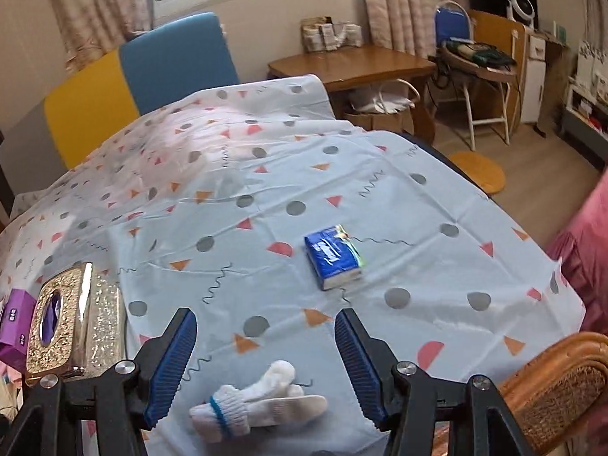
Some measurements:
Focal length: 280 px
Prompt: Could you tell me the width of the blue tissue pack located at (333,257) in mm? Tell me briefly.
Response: In reality, the blue tissue pack located at (333,257) is 57 mm wide.

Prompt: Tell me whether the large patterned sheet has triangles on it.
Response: Yes, it has triangles.

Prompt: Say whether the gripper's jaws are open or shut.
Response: The gripper's jaws are open.

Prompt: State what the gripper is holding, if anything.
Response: The gripper isn't holding anything.

